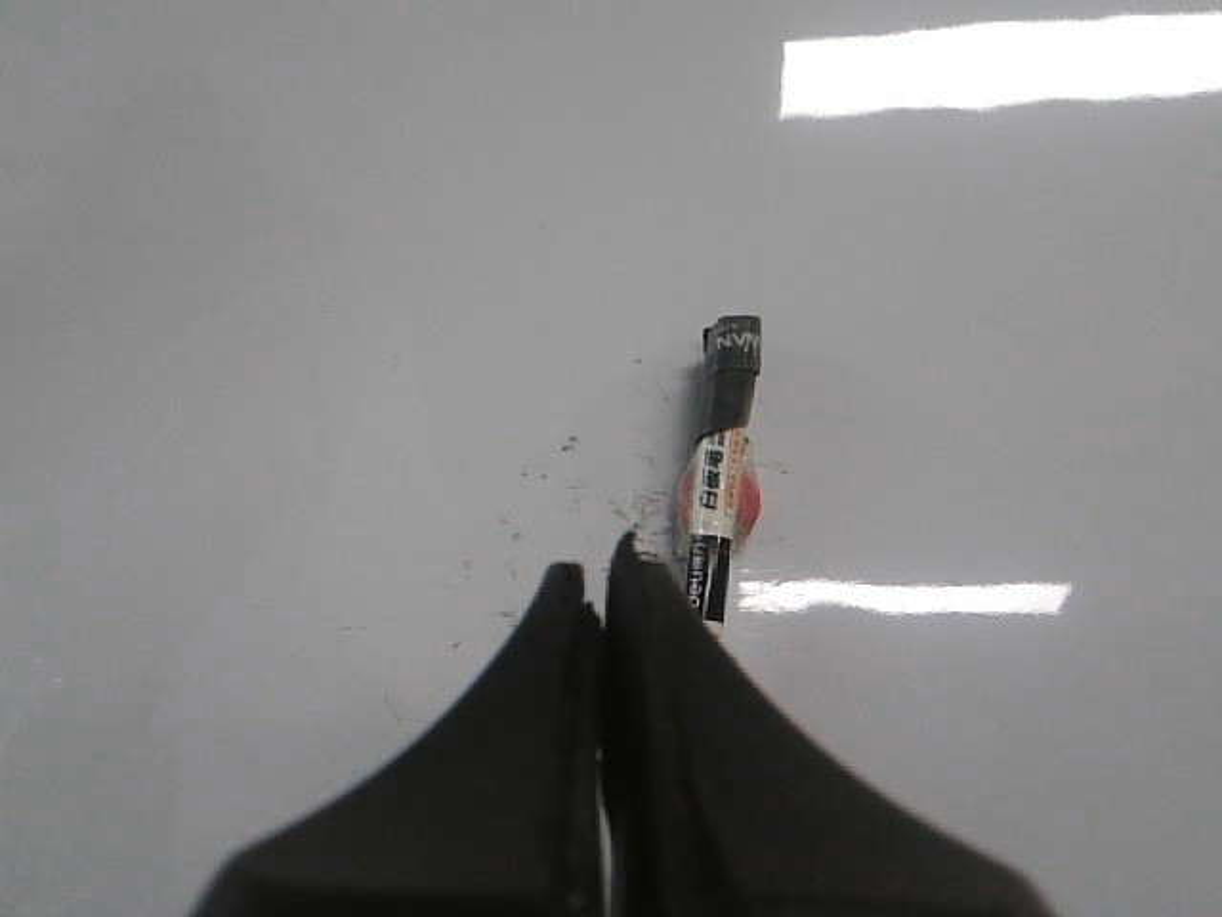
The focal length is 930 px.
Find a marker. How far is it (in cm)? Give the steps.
Position in the image: (718, 491)
Edge pixels: (686, 473), (753, 473)
Size in the image = 753 - 686 = 67 px
Actual size ≈ 2.3 cm
Distance from the camera = focal length × actual size / size in the image = 930 × 2.3 / 67 = 31.9 cm
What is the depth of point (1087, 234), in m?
0.35
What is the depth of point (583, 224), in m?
0.37
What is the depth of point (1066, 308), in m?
0.35
